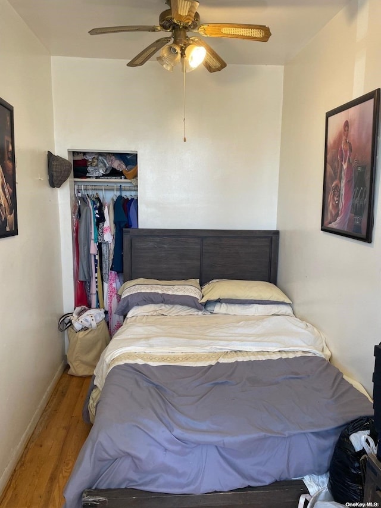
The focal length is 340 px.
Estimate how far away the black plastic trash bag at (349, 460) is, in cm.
137.1
